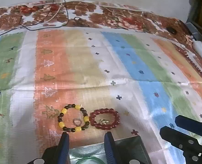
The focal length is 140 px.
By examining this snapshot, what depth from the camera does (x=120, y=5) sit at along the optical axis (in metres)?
0.98

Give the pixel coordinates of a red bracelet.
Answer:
(104, 118)

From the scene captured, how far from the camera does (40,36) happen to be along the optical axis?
22.18 inches

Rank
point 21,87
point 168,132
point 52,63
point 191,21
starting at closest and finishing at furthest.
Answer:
point 168,132, point 21,87, point 52,63, point 191,21

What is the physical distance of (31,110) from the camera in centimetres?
30.3

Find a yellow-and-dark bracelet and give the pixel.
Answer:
(73,117)

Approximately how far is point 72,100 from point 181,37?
1.05 m

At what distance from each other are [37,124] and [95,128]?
0.437 ft

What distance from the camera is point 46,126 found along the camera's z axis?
0.28 meters

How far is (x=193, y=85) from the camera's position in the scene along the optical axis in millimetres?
571

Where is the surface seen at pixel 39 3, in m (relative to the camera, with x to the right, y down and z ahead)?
(-0.400, -0.570, 0.806)

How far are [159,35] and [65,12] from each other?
0.65 meters

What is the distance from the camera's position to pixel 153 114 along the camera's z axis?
15.05 inches

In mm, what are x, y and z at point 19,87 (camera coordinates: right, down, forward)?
(-225, 9, 344)

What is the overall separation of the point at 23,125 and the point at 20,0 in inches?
36.68

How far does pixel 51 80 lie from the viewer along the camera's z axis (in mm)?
393

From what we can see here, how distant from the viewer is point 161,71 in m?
0.57

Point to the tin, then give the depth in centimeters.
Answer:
(132,146), 25.7 centimeters

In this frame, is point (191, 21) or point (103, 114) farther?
point (191, 21)

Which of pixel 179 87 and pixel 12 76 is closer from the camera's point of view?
pixel 12 76
